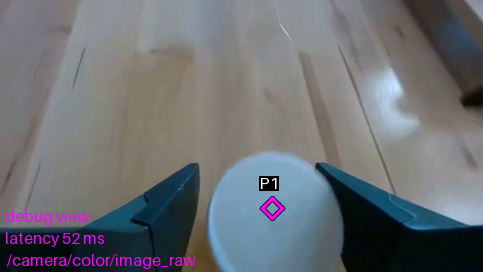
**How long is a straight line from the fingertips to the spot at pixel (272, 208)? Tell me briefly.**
Measured at the fingertips, my distance to the spot at pixel (272, 208) is 3.1 centimeters.

